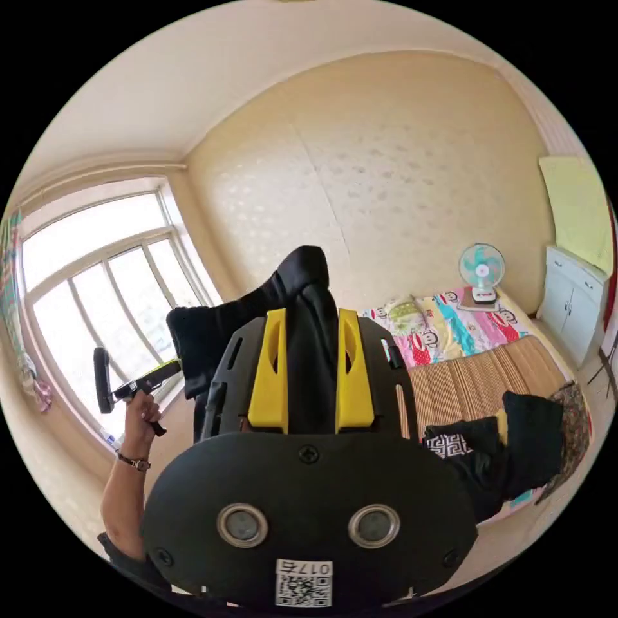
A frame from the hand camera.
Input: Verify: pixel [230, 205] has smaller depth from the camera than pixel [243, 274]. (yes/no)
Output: Yes.
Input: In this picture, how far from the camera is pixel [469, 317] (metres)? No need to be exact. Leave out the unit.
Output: 1.1
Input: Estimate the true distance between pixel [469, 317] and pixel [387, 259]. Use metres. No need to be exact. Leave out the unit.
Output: 0.8
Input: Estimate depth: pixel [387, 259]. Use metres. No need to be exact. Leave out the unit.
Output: 1.5
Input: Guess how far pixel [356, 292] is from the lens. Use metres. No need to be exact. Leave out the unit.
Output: 1.7
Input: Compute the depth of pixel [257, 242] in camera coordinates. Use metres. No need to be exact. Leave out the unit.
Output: 1.7
